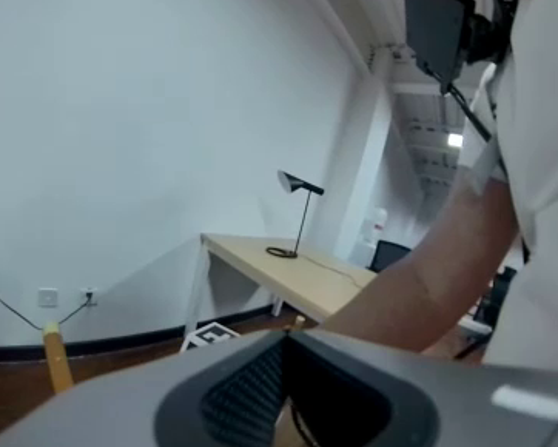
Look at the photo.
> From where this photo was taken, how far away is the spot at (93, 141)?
751 millimetres
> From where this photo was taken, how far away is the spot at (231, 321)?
1714 millimetres
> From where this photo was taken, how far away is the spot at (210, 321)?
1535 millimetres
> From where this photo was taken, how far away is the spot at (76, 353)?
857 millimetres
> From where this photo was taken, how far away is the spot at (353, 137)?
2113 millimetres
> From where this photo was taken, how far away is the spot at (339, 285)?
1089 millimetres
